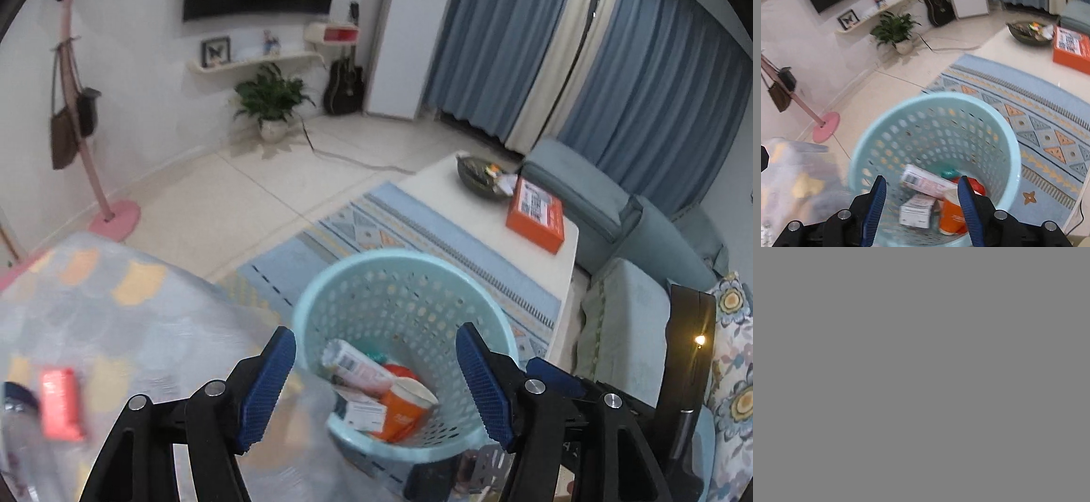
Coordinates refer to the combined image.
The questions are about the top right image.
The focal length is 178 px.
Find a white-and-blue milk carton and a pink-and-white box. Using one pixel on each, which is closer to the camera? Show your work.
White-and-blue milk carton: pixel (917, 210), depth ≈ 30.3 cm
Pink-and-white box: pixel (926, 181), depth ≈ 36.4 cm
Compare the depths: 30.3 < 36.4
Closer to the camera: white-and-blue milk carton
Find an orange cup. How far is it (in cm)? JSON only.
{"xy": [952, 217], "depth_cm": 33.8}
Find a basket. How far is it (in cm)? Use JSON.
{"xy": [935, 100], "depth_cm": 31.2}
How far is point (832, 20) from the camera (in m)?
1.253
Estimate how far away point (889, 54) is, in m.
1.853
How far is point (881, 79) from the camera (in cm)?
166.9
